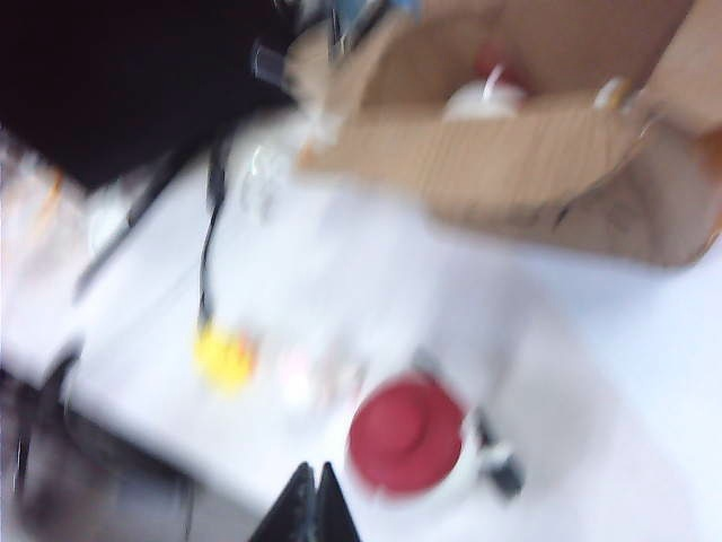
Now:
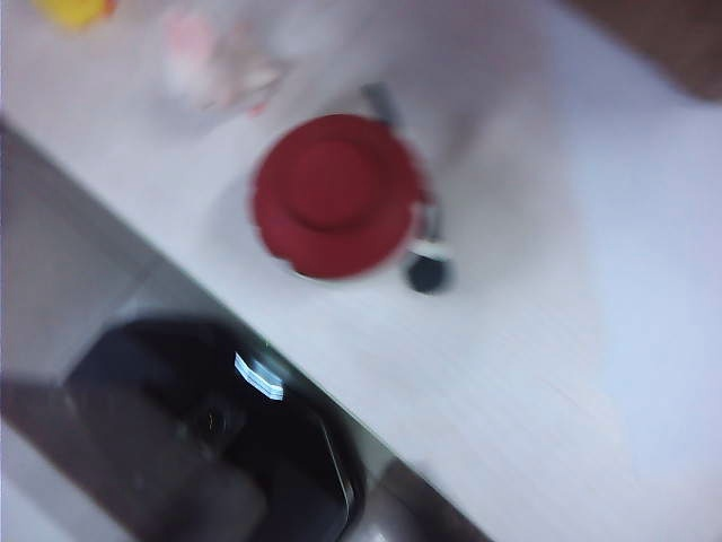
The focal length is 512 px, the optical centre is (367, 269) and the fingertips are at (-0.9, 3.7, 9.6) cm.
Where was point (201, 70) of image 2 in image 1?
[306, 383]
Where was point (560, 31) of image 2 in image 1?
[543, 268]
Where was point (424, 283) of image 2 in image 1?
[509, 489]
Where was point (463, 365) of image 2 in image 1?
out of view
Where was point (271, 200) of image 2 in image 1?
[361, 447]
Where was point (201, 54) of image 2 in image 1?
[304, 372]
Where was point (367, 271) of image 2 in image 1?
[445, 478]
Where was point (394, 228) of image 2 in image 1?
[450, 438]
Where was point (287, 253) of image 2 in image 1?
[380, 480]
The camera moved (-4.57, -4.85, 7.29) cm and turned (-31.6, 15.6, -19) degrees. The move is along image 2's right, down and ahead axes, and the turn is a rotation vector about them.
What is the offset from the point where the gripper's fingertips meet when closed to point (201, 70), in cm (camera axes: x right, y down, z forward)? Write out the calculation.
In image 1: (306, 383)
Lens distortion: small
With the camera's turn undone = (306, 383) rotated by (31.6, -15.6, 19) degrees = (161, 36)
Parallax in x = 161 - 201 = -40 px
Pixels from centre = 161 - 367 = -206 px
Depth = (focal length × move right - pixels from centre × move ahead) / parallax = (512 × (-4.57) - (-206) × 7.29) / (-40) = (-2339.84 - (-1501.74)) / (-40) = -838.1 / (-40) = 21.0 cm
Right of the camera = (x - centre x) × depth / focal length = (201 - 367) × 21.0 / 512 = -6.8 cm
Down from the camera = (y - centre y) × depth / focal length = (70 - 269) × 21.0 / 512 = -8.2 cm
From the fingertips = (right, down, depth) - fingertips = (-6.8, -8.2, 21.0) - (-0.9, 3.7, 9.6) = (-5.9, -11.9, 11.4) cm
Would the fingertips close on that exact spot? no
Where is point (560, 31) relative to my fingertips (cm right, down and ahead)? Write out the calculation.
In image 1: (543, 268)
Lens distortion: small
With the camera's turn undone = (543, 268) rotated by (31.6, -15.6, 19) degrees = (450, 10)
Parallax in x = 450 - 560 = -110 px
Pixels from centre = 450 - 367 = 83 px
Depth = (focal length × move right - pixels from centre × move ahead) / parallax = (512 × (-4.57) - 83 × 7.29) / (-110) = (-2339.84 - 605.07) / (-110) = -2944.91 / (-110) = 26.8 cm
Right of the camera = (x - centre x) × depth / focal length = (560 - 367) × 26.8 / 512 = 10.1 cm
Down from the camera = (y - centre y) × depth / focal length = (31 - 269) × 26.8 / 512 = -12.5 cm
From the fingertips = (right, down, depth) - fingertips = (10.1, -12.5, 26.8) - (-0.9, 3.7, 9.6) = (11.0, -16.2, 17.2) cm
Would the fingertips close on that exact spot? no
